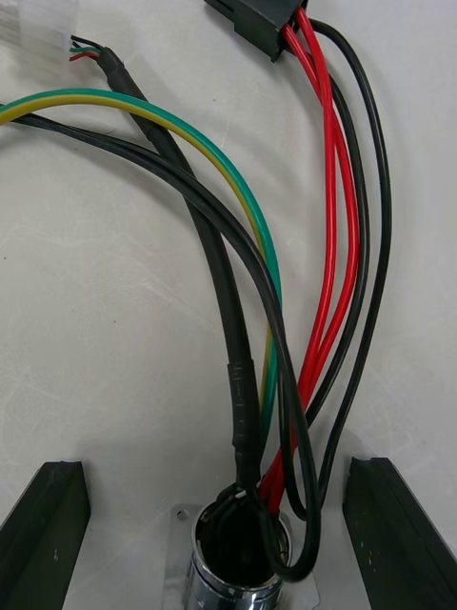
camera depth of the harness at 243,381: 88mm
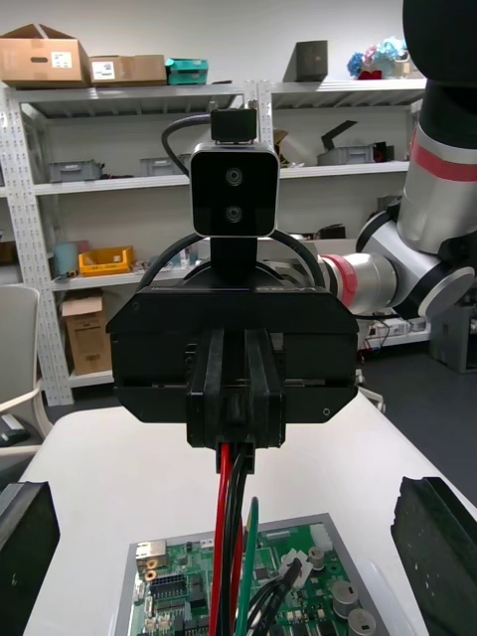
camera depth of the green circuit board at 189,586: 315mm
